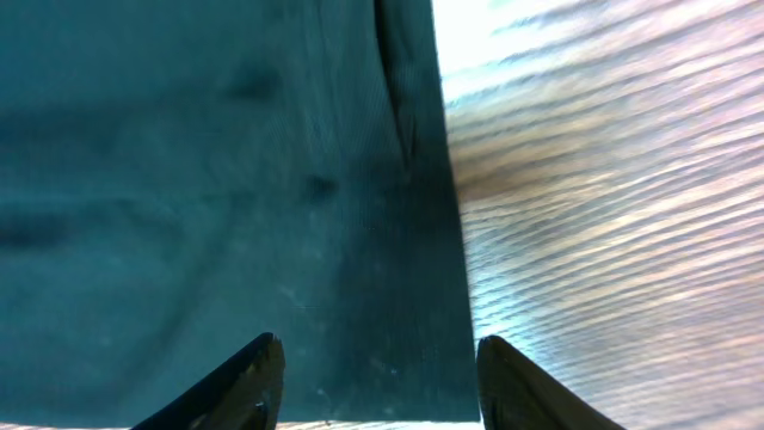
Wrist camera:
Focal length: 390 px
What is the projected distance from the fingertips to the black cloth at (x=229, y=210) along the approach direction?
3.1 in
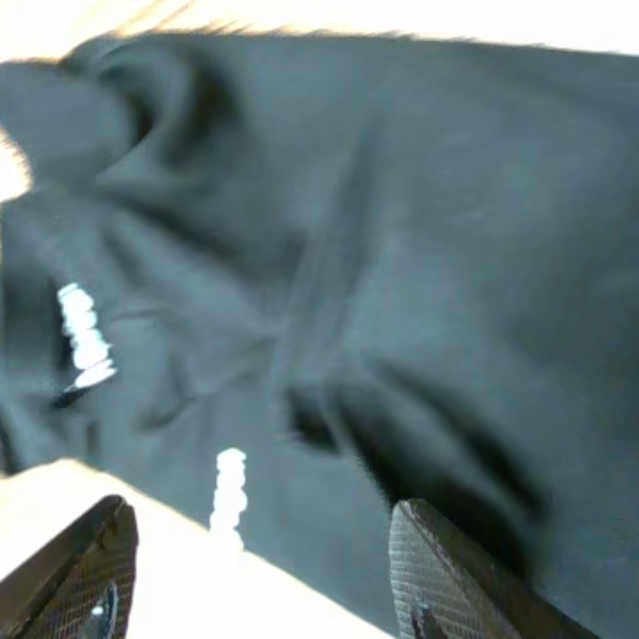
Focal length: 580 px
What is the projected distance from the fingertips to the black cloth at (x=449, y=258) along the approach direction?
2.5 in
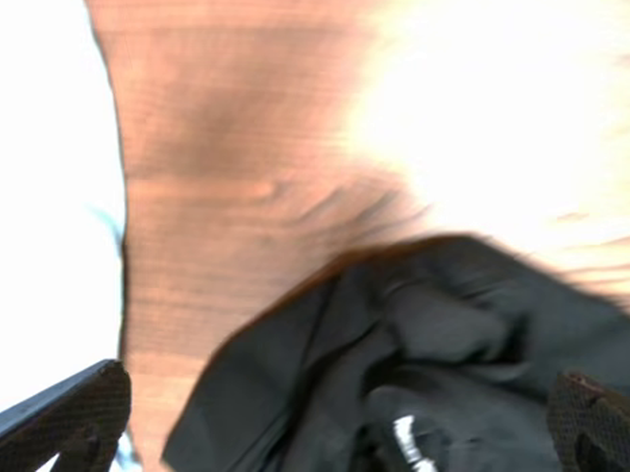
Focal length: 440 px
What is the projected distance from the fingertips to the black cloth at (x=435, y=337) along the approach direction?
4.8 in
